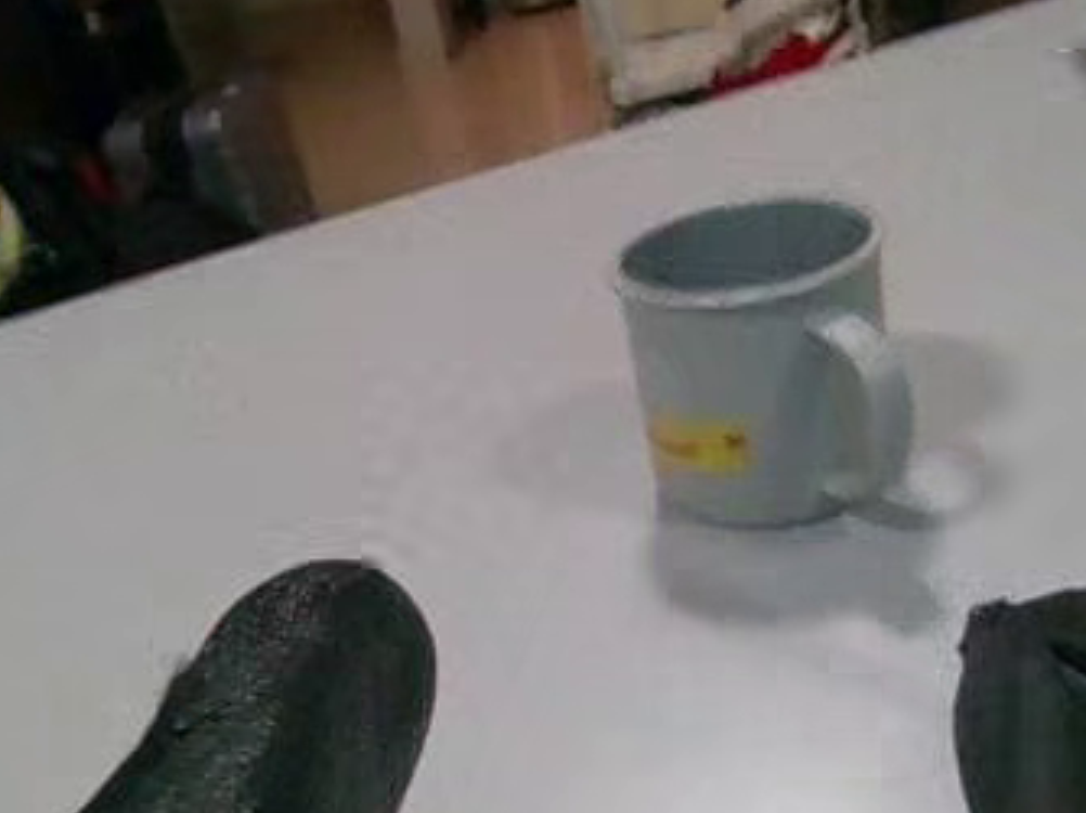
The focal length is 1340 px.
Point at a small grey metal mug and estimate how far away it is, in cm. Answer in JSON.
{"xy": [762, 356], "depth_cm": 36.6}
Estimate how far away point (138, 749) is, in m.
0.07
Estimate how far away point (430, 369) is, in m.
0.55
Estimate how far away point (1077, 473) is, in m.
0.40
